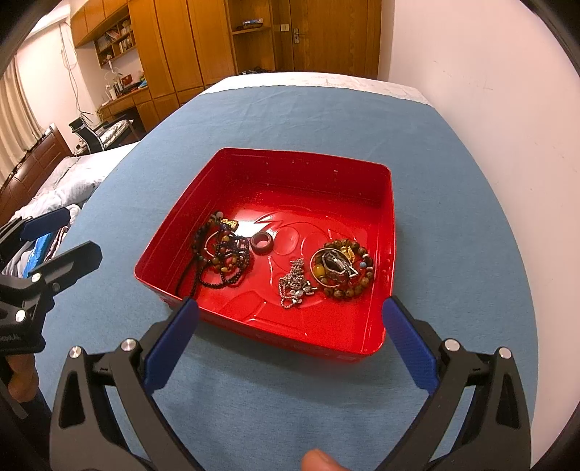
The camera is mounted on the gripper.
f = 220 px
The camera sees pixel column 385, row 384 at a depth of 17.2 centimeters.
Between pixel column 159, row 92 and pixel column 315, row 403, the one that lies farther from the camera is pixel column 159, row 92.
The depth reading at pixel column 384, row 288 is 19.0 centimeters.
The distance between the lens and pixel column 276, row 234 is 28.9 centimeters.
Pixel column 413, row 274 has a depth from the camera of 24.2 centimeters.
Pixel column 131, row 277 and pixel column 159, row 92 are 249.7 centimeters apart.
